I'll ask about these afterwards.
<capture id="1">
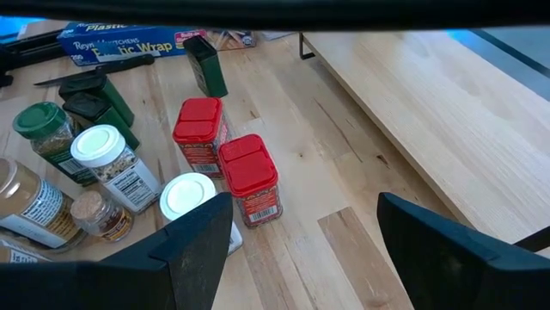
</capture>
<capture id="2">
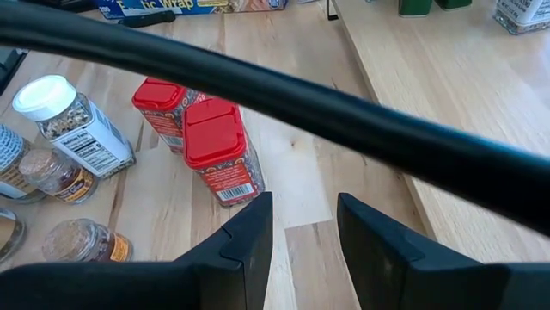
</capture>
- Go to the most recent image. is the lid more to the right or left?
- left
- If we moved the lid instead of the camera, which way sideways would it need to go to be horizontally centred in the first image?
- right
